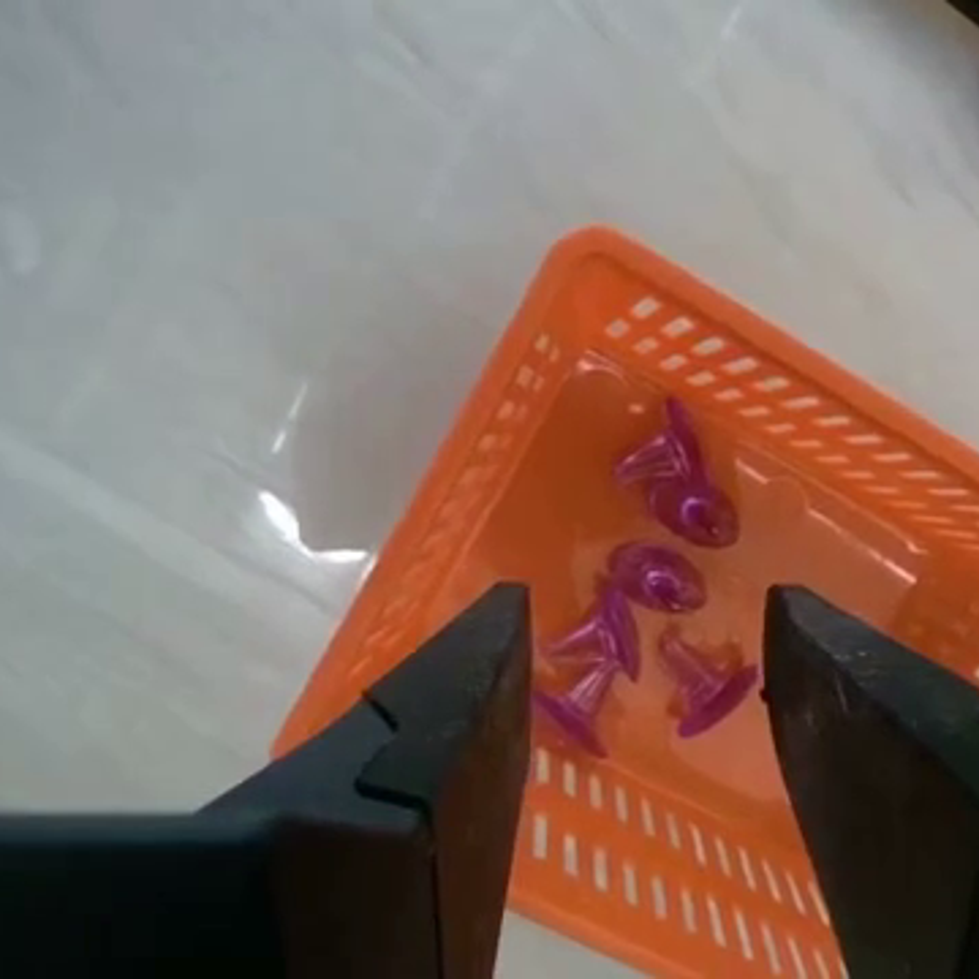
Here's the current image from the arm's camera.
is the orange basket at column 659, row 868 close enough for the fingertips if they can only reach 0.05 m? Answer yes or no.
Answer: no
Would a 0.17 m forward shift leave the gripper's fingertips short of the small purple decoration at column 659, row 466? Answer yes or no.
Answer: no
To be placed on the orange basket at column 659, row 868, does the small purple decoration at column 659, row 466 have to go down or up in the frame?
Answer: down
